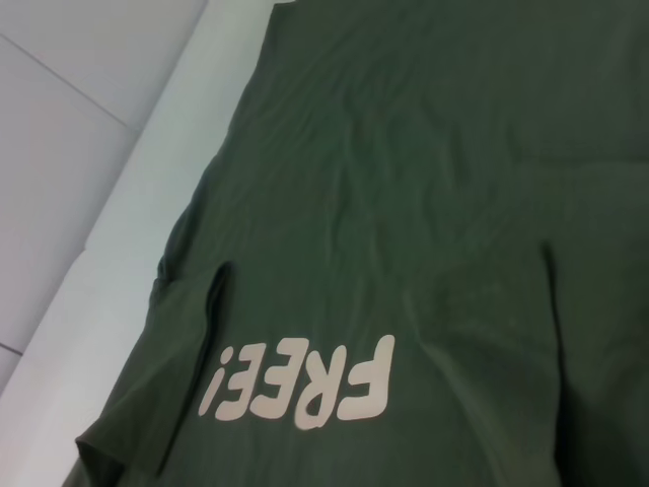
straight-line distance the shirt seen at column 426, row 203 to pixel column 505, row 270 (centimeters) = 8.6
distance camera to the shirt seen at column 426, row 203 (centimeters) = 37.2
distance from camera to pixel column 267, row 324 (centimeters) = 43.1
